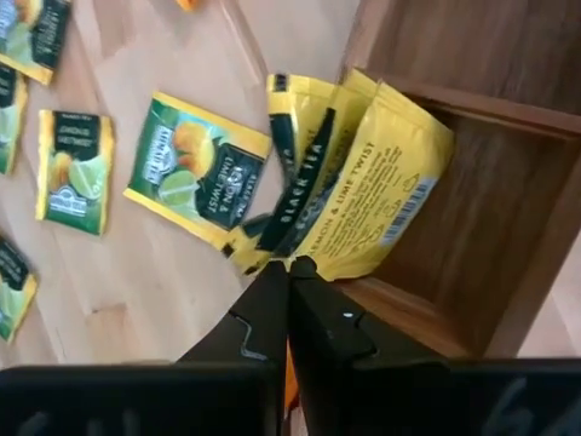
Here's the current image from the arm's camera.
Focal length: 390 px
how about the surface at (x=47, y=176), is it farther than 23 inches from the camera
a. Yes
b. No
b
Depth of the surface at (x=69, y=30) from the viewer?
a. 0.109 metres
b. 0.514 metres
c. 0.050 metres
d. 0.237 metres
d
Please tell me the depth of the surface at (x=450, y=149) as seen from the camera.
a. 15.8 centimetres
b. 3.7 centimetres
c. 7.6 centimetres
a
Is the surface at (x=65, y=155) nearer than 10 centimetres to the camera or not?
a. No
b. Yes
a
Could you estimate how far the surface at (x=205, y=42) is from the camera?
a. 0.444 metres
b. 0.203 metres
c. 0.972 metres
b
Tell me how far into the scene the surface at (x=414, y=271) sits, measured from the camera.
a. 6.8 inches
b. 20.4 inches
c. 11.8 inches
a
